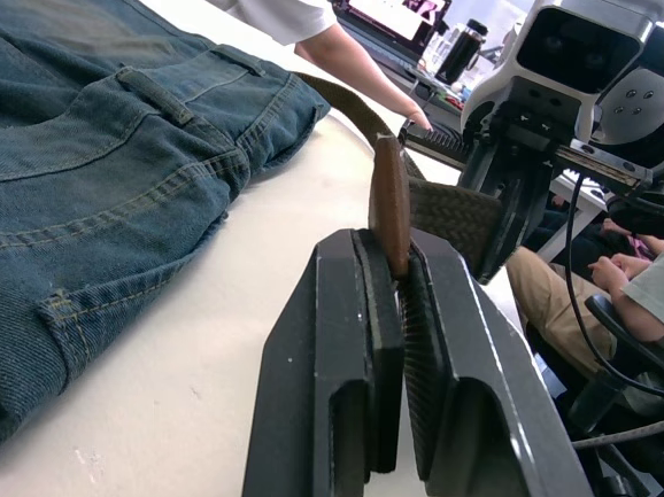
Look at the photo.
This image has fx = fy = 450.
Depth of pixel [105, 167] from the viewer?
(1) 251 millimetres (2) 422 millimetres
1
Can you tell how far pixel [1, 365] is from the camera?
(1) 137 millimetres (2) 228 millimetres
1
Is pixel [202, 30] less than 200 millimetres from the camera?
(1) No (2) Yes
1
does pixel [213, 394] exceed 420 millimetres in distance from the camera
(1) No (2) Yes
1
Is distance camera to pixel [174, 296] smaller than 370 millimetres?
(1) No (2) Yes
2
